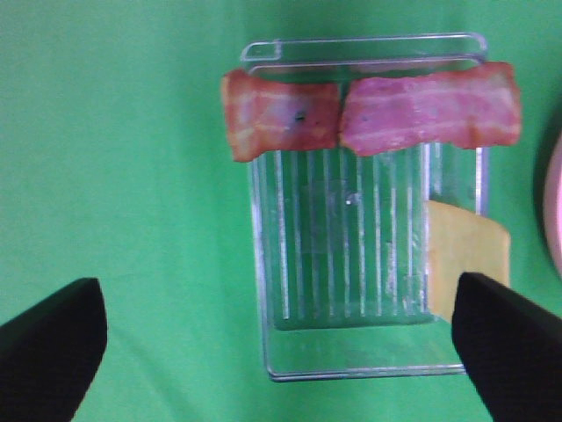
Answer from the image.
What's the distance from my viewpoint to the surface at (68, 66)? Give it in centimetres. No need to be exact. 27 centimetres
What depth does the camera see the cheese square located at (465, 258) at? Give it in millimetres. 261 millimetres
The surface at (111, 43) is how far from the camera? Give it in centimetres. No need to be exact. 27 centimetres
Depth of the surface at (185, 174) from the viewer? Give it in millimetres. 288 millimetres
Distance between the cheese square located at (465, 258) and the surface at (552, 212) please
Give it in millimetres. 68 millimetres
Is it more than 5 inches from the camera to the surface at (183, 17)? yes
